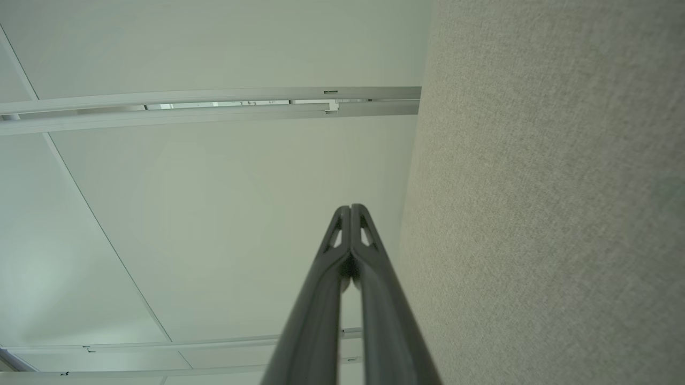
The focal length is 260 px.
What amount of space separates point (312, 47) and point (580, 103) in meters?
0.51

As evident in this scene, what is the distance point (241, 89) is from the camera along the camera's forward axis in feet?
1.81

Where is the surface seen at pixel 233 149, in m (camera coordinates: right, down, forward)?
(-0.251, -0.098, 0.613)

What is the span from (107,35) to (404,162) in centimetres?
66.6

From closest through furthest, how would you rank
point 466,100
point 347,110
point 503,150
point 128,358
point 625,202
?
point 625,202 → point 503,150 → point 466,100 → point 347,110 → point 128,358

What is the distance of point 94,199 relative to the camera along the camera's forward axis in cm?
63.1

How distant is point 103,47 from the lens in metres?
0.49

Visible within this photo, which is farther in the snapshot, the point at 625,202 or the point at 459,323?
the point at 459,323

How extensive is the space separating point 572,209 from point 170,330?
115.4 centimetres

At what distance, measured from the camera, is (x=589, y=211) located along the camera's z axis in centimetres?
12.4

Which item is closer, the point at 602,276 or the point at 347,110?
the point at 602,276

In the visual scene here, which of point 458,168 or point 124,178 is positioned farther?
point 124,178

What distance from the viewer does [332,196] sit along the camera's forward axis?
69.1 cm

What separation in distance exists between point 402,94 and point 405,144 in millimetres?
117

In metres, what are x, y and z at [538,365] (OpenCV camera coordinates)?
(0.123, 0.109, 0.159)

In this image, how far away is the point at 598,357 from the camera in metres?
0.12

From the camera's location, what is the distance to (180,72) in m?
0.53

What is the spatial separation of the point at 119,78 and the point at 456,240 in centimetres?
67.9

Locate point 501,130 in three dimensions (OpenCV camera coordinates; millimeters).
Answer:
(115, -44, 188)

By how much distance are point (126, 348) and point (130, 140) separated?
795mm

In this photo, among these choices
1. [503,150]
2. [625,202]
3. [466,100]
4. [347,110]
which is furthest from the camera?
[347,110]

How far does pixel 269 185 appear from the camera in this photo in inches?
26.79

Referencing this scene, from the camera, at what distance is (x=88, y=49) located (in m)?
0.49
